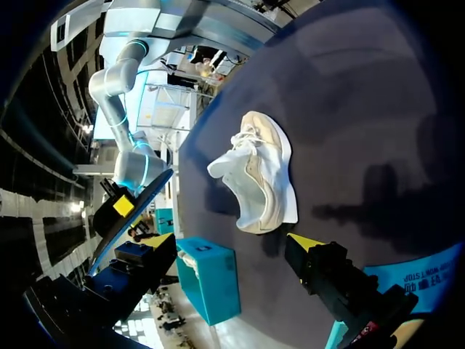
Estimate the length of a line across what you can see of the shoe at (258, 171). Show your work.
Physical size ≈ 14.6 cm
Edges: (229, 188), (289, 155)
Size in pixels = √((289 - 229)² + (188 - 155)²) = 68 px
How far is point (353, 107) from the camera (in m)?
0.186
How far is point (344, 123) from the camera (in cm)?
20.8
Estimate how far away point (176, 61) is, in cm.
223.1
